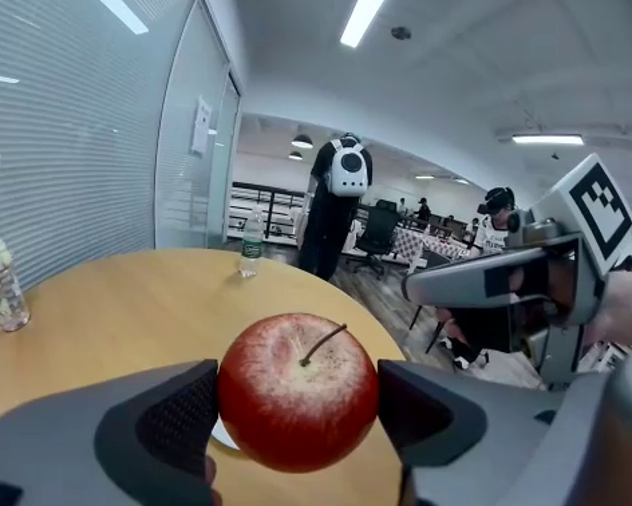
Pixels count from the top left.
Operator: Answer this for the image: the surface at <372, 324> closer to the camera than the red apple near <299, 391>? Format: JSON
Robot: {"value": false}
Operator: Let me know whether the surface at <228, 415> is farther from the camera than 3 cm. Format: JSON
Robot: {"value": true}
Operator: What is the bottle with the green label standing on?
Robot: A round wooden-looking table
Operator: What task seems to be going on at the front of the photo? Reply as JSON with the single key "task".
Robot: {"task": "holding a red apple between the gripper's jaws above a table, to pick it up or put it down"}
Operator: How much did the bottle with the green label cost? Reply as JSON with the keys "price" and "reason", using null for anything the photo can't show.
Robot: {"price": null, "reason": "The photo doesn't show what the bottle cost, so I can't tell."}
